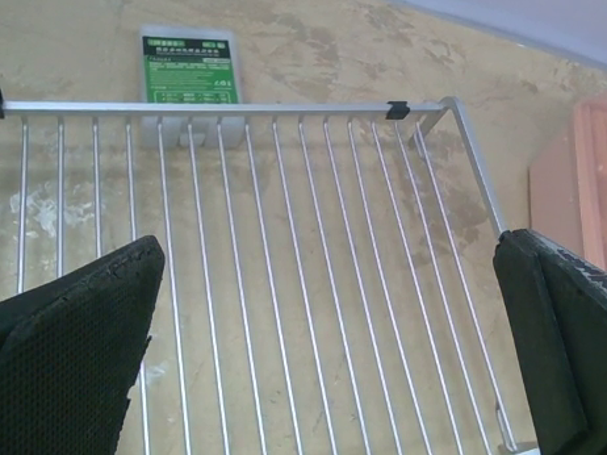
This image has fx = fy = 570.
Determine if the dish rack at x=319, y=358 is positioned left of the end effector. Answer yes or no.
Yes

how far till the fingertips are even with the dish rack
Measure in centimeters. A rough figure will do. Reply in plain English.
Something like 10 centimetres.

